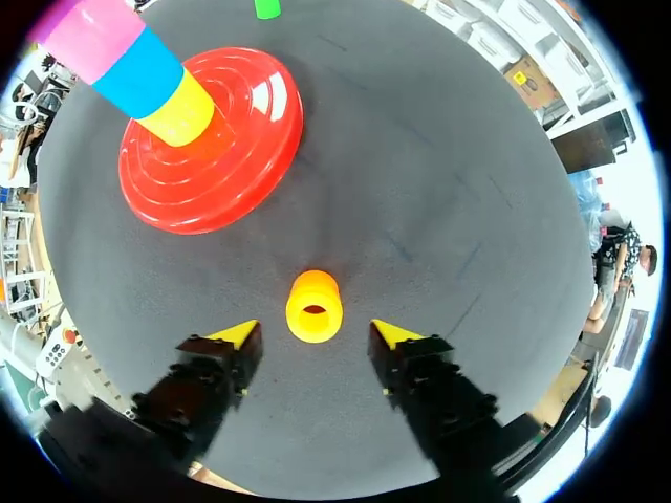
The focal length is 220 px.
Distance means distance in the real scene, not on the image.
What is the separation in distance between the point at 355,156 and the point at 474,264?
131 mm

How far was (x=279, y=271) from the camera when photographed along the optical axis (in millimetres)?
151

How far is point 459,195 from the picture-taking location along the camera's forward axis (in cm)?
15.3

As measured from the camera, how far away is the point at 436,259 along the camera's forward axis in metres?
0.154

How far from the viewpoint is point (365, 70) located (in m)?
0.150

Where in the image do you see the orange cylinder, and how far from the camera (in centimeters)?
(314,305), 11.1 centimeters

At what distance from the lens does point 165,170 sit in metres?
0.126

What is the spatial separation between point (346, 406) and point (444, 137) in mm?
245

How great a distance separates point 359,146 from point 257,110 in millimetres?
78

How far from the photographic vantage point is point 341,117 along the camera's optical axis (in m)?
0.151

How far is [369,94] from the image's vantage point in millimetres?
150

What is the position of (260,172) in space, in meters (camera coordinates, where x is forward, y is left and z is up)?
(0.135, 0.040, 0.047)

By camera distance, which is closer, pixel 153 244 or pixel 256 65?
pixel 256 65

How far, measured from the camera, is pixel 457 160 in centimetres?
15.2

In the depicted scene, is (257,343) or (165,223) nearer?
(257,343)

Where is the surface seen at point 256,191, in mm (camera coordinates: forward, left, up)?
(140, 44, 36)

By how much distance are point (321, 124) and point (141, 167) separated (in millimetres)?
149
